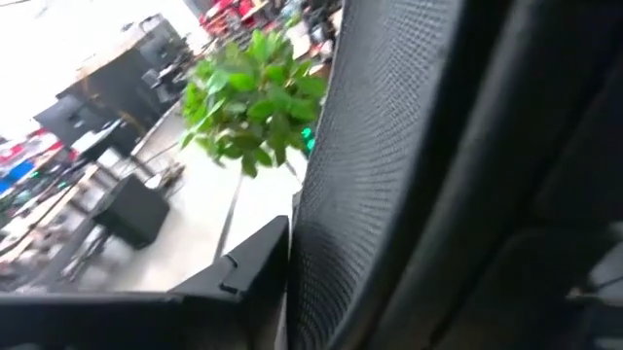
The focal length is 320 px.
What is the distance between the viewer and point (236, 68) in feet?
1.341

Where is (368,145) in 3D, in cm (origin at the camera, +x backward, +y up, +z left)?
(-7.6, 0.8, -1.3)

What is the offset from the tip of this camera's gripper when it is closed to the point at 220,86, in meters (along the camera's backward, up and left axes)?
(-0.303, 0.139, 0.132)

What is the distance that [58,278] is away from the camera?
2.807m

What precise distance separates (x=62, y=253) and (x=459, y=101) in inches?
148.42

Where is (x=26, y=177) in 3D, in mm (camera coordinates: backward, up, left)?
(-3101, 3, 2850)

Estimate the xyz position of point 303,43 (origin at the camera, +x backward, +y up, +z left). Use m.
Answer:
(-1.960, 0.839, 0.064)

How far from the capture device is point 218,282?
6.2cm

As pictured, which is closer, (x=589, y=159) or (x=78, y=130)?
(x=589, y=159)

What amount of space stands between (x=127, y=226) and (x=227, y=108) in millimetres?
3179

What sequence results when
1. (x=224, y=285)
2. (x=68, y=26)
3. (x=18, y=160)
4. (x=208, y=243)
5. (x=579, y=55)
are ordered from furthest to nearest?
1. (x=68, y=26)
2. (x=18, y=160)
3. (x=208, y=243)
4. (x=224, y=285)
5. (x=579, y=55)

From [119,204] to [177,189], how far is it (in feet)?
2.942

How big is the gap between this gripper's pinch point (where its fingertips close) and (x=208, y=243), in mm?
2746

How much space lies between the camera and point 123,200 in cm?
307.6

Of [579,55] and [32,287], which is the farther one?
[32,287]

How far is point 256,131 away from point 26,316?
1.319 ft

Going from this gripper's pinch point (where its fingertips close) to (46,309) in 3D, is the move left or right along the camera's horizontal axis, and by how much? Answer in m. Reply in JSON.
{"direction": "left", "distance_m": 0.040}

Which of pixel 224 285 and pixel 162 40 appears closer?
pixel 224 285

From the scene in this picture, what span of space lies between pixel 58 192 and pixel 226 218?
5.809 ft

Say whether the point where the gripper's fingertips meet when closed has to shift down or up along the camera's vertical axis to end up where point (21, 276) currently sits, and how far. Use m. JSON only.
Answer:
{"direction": "down", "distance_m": 0.799}

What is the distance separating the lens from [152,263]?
2.914 metres

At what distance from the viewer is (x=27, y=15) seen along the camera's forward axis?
3553 millimetres

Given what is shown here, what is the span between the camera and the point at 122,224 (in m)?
3.025

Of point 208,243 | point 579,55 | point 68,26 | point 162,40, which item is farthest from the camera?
point 162,40

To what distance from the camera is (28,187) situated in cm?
304.4

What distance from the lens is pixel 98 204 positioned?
3.118m

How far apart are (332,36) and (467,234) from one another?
180.5 cm
